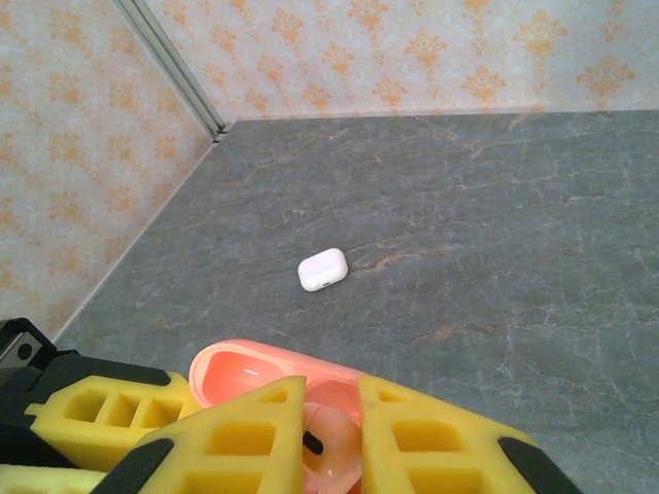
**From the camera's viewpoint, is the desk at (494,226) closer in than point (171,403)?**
no

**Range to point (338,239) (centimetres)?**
approx. 52.3 cm

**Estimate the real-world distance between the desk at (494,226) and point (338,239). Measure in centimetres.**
approx. 19.0 cm

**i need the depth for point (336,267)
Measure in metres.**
approx. 0.471 m

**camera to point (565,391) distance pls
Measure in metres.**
approx. 0.325 m

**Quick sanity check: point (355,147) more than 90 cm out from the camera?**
no

